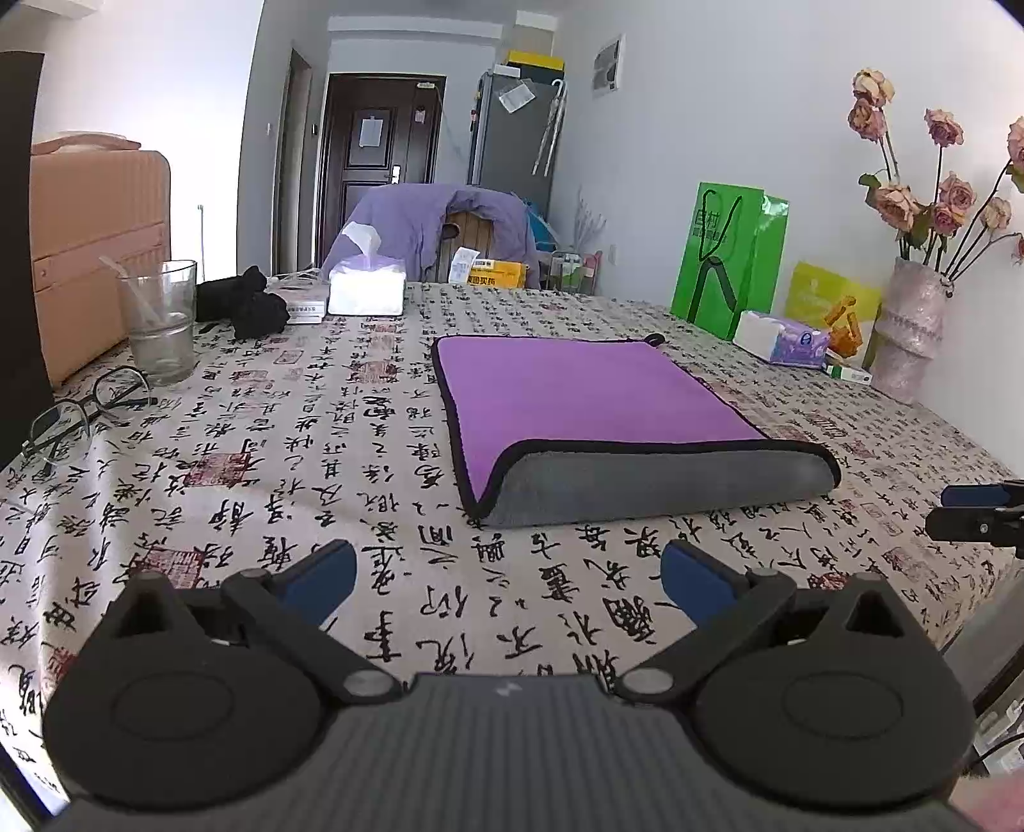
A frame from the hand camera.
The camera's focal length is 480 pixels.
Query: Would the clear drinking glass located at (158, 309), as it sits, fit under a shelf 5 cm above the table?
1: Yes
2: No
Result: 2
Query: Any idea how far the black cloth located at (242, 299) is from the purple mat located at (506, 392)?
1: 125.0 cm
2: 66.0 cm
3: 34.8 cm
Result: 3
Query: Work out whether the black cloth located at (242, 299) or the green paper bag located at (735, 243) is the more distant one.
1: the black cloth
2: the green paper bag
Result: 2
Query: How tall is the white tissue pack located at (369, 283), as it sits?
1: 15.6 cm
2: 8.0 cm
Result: 2
